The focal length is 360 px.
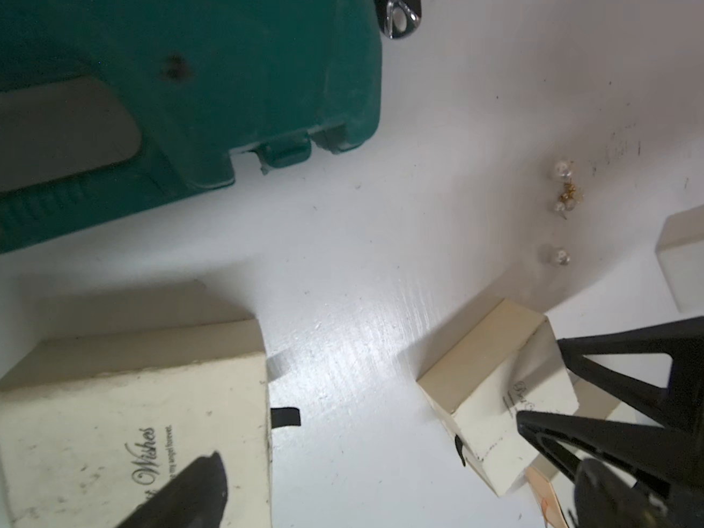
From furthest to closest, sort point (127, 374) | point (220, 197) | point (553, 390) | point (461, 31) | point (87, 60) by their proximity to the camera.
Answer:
point (553, 390), point (461, 31), point (220, 197), point (127, 374), point (87, 60)

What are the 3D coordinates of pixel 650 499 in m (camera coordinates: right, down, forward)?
(0.131, 0.097, 0.141)

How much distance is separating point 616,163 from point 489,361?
17.9 centimetres

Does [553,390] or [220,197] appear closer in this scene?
[220,197]

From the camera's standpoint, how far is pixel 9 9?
9.1 cm

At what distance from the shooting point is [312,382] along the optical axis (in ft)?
0.625

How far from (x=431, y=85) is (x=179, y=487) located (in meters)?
0.184

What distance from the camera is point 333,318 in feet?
0.617

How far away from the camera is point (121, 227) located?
150 millimetres

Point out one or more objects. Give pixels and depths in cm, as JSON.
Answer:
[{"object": "green case", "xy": [164, 64], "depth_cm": 10.0}]

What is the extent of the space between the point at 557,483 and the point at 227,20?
0.301 m

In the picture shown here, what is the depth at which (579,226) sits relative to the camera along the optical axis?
0.245 m

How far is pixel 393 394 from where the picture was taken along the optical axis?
21.2cm

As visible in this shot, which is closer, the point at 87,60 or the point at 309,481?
the point at 87,60

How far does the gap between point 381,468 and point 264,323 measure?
0.385ft

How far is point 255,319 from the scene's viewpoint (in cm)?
17.1

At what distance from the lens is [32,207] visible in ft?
0.358

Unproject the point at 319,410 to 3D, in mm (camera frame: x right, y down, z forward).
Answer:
(-16, 73, 195)
